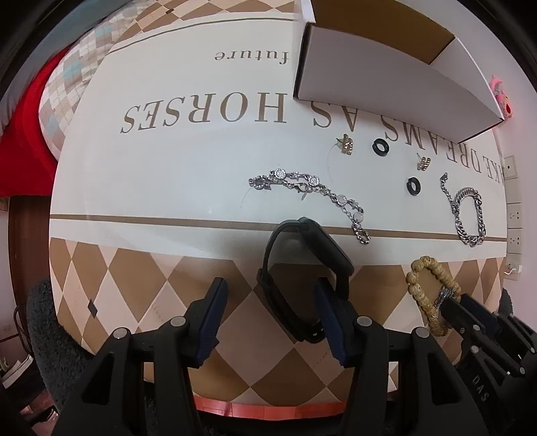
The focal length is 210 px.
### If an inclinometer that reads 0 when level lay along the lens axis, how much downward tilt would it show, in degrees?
86

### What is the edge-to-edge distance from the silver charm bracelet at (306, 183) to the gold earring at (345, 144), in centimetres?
2.7

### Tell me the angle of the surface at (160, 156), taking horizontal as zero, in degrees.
0

